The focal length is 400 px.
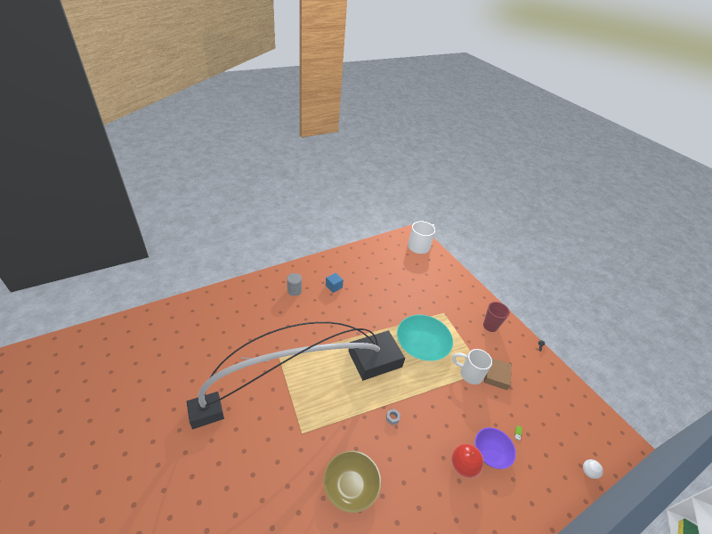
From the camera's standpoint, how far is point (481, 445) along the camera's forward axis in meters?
1.001

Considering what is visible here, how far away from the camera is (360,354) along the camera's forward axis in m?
1.105

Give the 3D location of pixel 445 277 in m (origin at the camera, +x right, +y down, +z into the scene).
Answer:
(0.320, 0.037, 1.439)

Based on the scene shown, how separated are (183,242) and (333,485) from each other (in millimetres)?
2000

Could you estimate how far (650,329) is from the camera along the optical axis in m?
2.338

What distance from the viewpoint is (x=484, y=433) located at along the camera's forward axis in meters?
1.012

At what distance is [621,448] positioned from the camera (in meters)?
1.036

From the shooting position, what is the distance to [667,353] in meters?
2.219

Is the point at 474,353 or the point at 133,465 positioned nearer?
the point at 133,465

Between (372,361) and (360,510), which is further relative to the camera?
(372,361)

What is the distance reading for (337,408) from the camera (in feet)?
3.402

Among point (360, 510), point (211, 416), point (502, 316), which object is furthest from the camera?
point (502, 316)

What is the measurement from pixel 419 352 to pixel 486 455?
317 millimetres

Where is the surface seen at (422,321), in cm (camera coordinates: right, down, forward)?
(20.7, 17.1, 125.5)

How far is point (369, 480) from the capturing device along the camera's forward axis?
0.915 m

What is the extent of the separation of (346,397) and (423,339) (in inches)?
11.97

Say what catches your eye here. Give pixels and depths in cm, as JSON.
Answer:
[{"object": "block", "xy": [334, 282], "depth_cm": 130.9}, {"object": "bowl", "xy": [424, 337], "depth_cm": 122.5}, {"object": "mug", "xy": [472, 371], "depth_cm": 109.6}]

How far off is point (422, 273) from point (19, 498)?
120.4 cm
